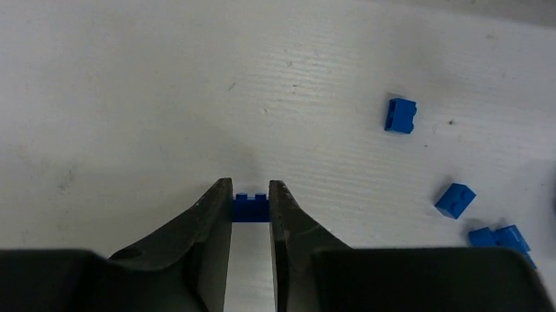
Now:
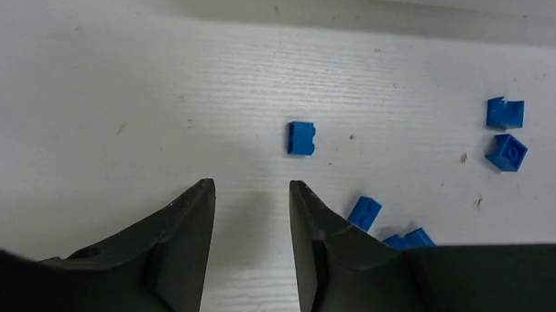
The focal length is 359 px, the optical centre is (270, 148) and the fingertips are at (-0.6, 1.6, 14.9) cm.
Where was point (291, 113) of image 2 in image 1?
[394, 90]
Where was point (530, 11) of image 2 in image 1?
out of view
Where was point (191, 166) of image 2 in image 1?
[291, 131]
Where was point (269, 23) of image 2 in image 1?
out of view
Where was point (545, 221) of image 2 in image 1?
out of view
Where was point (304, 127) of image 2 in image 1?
[406, 105]
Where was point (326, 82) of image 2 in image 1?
[432, 64]
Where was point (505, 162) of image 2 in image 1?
out of view
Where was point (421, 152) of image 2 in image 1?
[524, 147]
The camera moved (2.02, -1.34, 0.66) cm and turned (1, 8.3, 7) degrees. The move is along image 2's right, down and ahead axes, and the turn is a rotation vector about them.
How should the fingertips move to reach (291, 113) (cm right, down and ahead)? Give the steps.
In image 1: (394, 90)
Lens distortion: small
Without the rotation = (394, 90) rotated by (-1, -8.3, -7) degrees = (331, 87)
Disparity in x = 331 - 291 = 40 px
Pixels from centre = 331 - 270 = 61 px
Depth = (focal length * move right - pixels from centre * move ahead) / disparity = (359 * 2.02 - 61 * 0.66) / 40 = (725.18 - 40.26) / 40 = 684.92 / 40 = 17.1 cm
Right of the camera = (x - centre x) * depth / focal length = (291 - 270) * 17.1 / 359 = 1.0 cm
Down from the camera = (y - centre y) * depth / focal length = (113 - 148) * 17.1 / 359 = -1.7 cm
From the fingertips = (right, down, depth) - fingertips = (1.0, -1.7, 17.1) - (-0.6, 1.6, 14.9) = (1.6, -3.3, 2.2) cm
Would closing now pinch that exact spot? no
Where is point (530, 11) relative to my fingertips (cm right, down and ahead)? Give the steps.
In image 1: out of view, so can't triangulate
Depth ~ 20.2 cm
Right of the camera ~ 14.8 cm
Down from the camera ~ -7.8 cm
From the fingertips = (right, down, depth) - fingertips = (14.8, -7.8, 20.2) - (-0.6, 1.6, 14.9) = (15.4, -9.4, 5.3) cm
Would closing now pinch that exact spot? no
